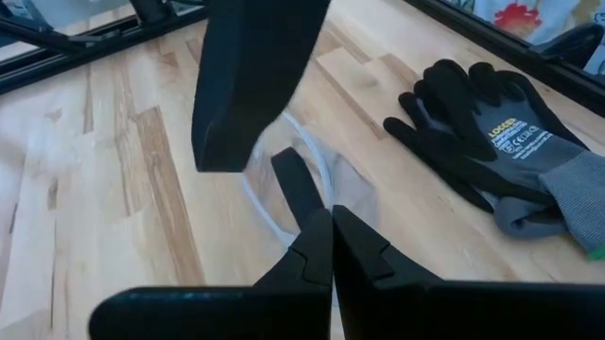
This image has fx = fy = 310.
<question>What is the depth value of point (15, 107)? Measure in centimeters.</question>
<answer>approximately 46.8 centimeters</answer>
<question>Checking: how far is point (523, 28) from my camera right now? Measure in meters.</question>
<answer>approximately 1.056 meters</answer>
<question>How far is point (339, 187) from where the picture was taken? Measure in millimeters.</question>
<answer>approximately 296 millimeters</answer>
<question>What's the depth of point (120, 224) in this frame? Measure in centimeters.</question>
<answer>approximately 30.9 centimeters</answer>
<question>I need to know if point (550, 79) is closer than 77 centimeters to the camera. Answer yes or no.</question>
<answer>yes</answer>
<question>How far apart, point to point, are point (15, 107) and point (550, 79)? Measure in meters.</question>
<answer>approximately 0.720 meters</answer>
